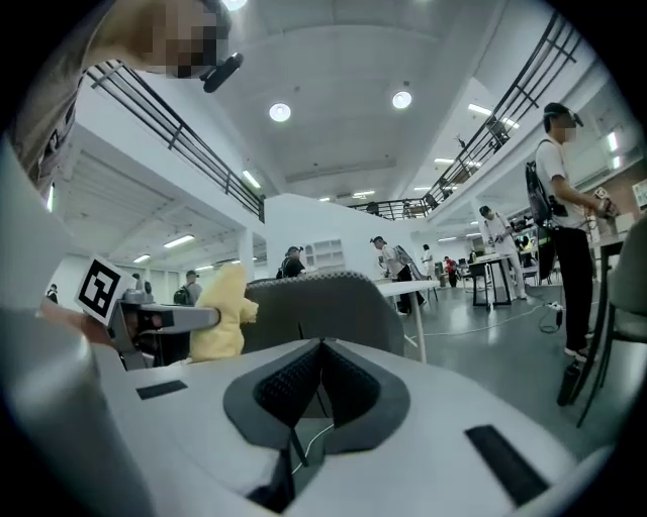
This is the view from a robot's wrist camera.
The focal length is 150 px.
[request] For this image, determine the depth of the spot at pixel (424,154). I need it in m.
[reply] That's 5.01 m.
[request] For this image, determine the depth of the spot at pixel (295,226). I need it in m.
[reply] That's 4.40 m.
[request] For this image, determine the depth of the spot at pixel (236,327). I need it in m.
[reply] That's 0.20 m.
